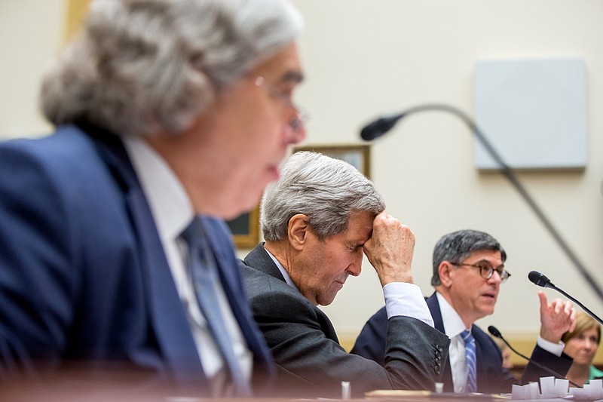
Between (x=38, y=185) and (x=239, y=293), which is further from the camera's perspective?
(x=239, y=293)

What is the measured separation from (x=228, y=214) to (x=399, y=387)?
3.01ft

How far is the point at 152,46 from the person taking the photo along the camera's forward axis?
1169mm

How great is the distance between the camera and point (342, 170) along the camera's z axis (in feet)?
7.98

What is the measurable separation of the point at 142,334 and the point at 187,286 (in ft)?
0.65

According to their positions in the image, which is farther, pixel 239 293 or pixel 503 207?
pixel 503 207

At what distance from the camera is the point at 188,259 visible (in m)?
1.33

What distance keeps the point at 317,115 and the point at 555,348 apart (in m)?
2.92

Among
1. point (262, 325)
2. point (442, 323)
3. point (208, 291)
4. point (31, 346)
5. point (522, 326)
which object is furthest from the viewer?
point (522, 326)

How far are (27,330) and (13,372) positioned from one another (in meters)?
0.06

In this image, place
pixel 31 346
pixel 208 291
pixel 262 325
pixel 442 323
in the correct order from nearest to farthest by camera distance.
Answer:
pixel 31 346 < pixel 208 291 < pixel 262 325 < pixel 442 323

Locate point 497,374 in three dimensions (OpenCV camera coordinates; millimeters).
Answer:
(902, 799, 3418)

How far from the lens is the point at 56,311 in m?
0.98

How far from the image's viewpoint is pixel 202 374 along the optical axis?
115cm

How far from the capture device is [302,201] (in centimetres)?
243

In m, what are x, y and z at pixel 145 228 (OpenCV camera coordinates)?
(-0.24, 0.04, 1.13)

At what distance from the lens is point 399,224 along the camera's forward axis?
2484 mm

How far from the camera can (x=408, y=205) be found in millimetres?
5375

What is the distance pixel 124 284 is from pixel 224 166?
0.99 feet

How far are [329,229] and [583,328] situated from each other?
2559 mm

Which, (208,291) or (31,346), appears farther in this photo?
(208,291)

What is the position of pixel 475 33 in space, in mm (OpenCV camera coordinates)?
(1300, -1252, 5547)

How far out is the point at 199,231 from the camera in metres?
1.39
